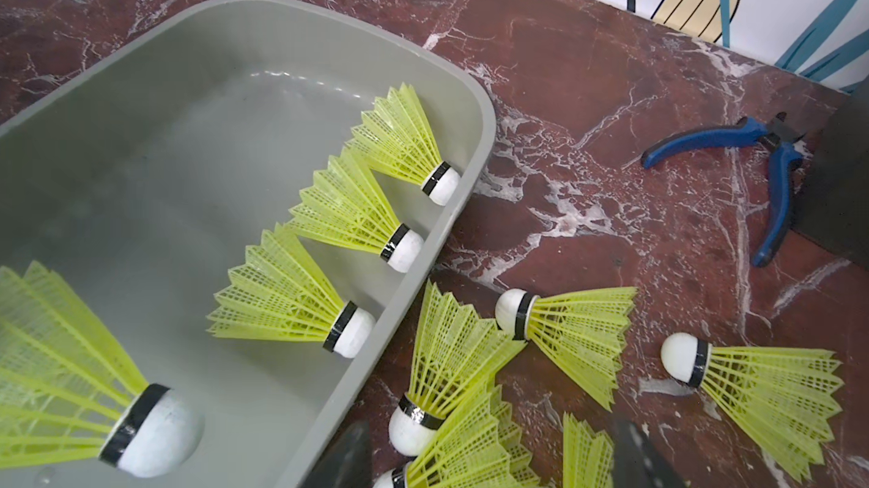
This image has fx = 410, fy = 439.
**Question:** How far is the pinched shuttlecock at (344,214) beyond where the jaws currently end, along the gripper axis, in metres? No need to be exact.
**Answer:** 0.16 metres forward.

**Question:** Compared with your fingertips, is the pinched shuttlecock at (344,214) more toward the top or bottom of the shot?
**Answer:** The pinched shuttlecock at (344,214) is closer to the top edge than the fingertips.

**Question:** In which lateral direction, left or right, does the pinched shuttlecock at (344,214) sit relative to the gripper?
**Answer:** My answer: left.

